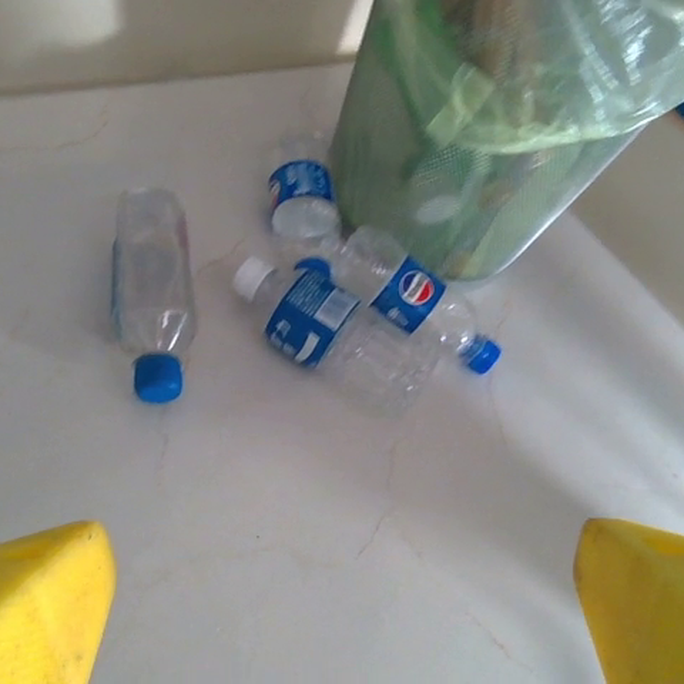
Q: After rotating the frame by 180°, which direction from the blue cap at column 157, row 371, left or right, would you look to find the plastic bottle at column 372, row 267?
A: Left
Q: Which of the blue cap at column 157, row 371 or the plastic bottle at column 372, row 267 has the larger y coordinate if y increases downward in the image?
A: The blue cap
Q: Which side of the plastic bottle at column 372, row 267, left or right from the camera's view, is farther from the blue cap at column 157, row 371 for a hand to reach in?
A: Right
Q: If the photo is revealed on screen with a downward wipe, which of the blue cap at column 157, row 371 or the plastic bottle at column 372, row 267 shows up first?
A: The plastic bottle
